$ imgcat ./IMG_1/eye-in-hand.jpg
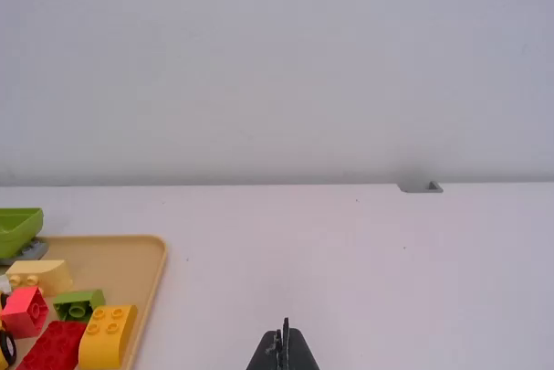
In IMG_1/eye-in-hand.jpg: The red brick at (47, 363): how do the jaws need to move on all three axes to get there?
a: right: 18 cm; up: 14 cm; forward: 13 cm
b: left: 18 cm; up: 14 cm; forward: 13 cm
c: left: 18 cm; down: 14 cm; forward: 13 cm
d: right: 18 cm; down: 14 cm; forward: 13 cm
c

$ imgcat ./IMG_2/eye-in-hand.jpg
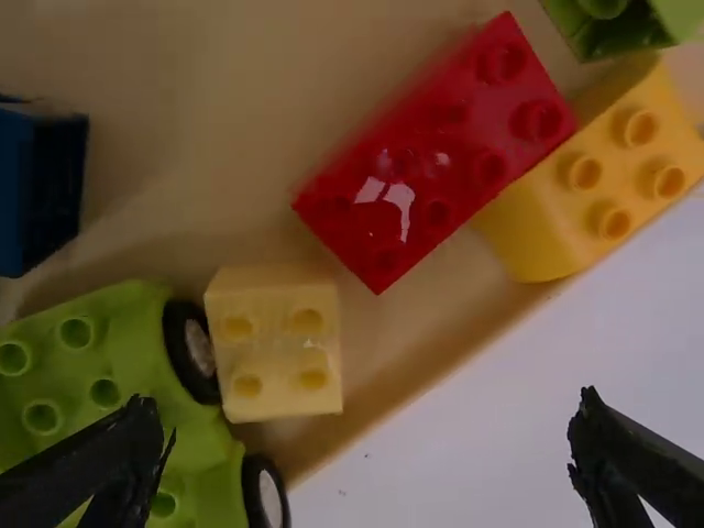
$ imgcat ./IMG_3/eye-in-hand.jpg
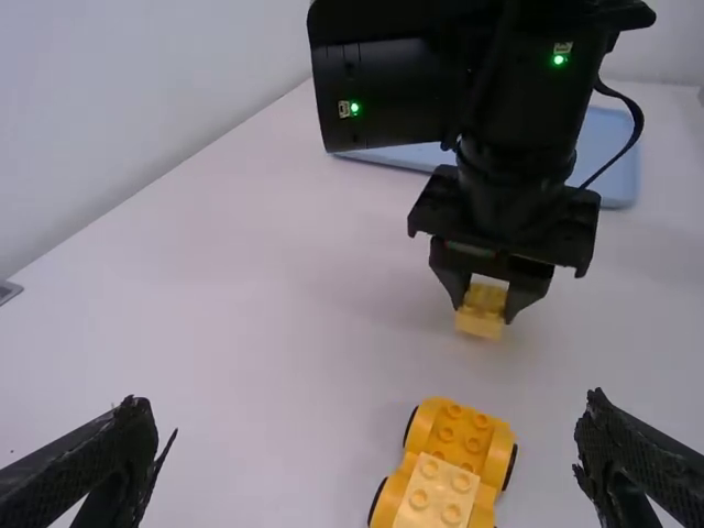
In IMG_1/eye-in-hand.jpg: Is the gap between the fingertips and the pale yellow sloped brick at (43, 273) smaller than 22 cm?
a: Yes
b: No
b

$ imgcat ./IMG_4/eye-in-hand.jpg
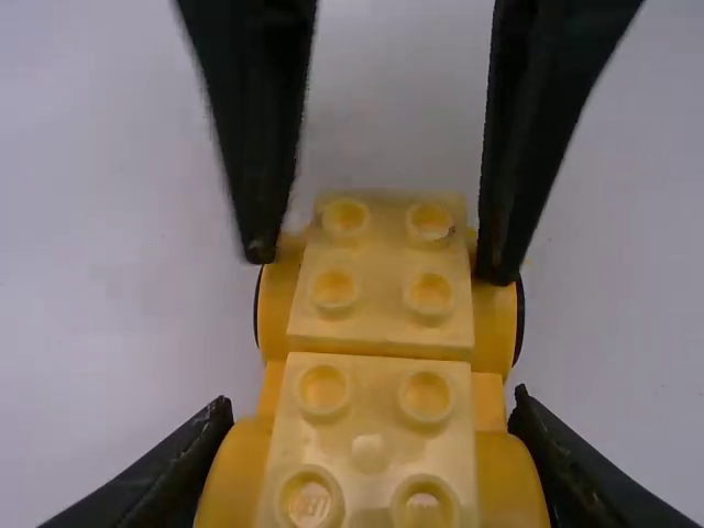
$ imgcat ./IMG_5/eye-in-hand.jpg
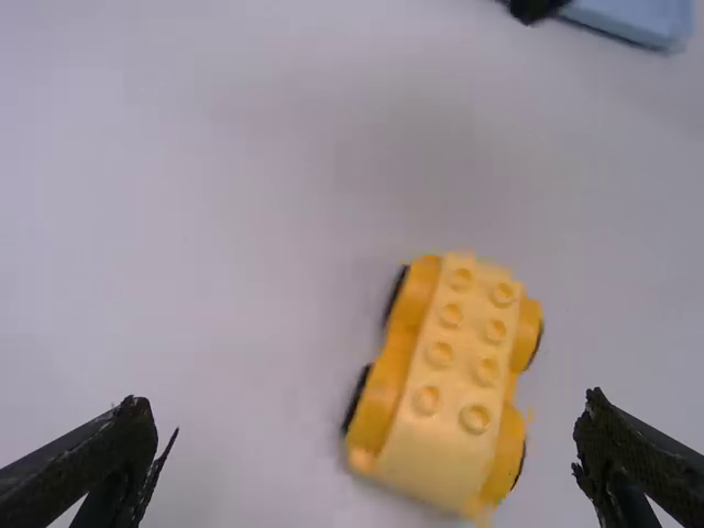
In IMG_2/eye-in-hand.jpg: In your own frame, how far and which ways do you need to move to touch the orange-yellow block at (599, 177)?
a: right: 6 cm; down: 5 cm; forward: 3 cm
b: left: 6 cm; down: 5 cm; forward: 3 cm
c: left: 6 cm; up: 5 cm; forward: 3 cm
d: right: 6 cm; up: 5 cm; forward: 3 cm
d

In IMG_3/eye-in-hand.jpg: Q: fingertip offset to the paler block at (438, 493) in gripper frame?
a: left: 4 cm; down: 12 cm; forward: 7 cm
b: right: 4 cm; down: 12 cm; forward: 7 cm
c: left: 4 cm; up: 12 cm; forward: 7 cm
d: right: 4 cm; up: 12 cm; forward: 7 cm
b

